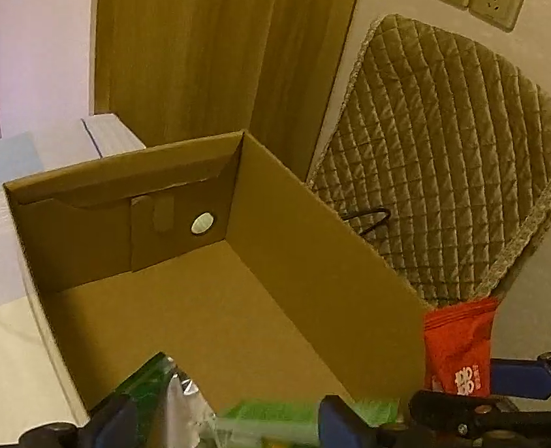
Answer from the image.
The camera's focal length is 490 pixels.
<question>distance from camera to pixel 328,254?
[A] 24.9 centimeters [B] 36.8 centimeters</question>
<answer>[B]</answer>
<question>what is distance of pixel 336,242 to the camera
[A] 35.8 centimeters [B] 51.5 centimeters</question>
<answer>[A]</answer>
<question>Need depth of pixel 316,27 from the camera.
[A] 26.8 centimeters [B] 15.2 centimeters [C] 83.3 centimeters [D] 47.3 centimeters</question>
<answer>[C]</answer>
<question>Which of the two, pixel 334,348 or pixel 480,58, is further from the camera?
[A] pixel 480,58 [B] pixel 334,348</question>
<answer>[A]</answer>
<question>How much distance separates the camera from pixel 309,105?
[A] 65.0 centimeters [B] 207.0 centimeters [C] 140.7 centimeters [D] 95.6 centimeters</question>
<answer>[D]</answer>
<question>Quick one: depth of pixel 453,98?
[A] 246.5 centimeters [B] 132.1 centimeters [C] 70.8 centimeters</question>
<answer>[C]</answer>
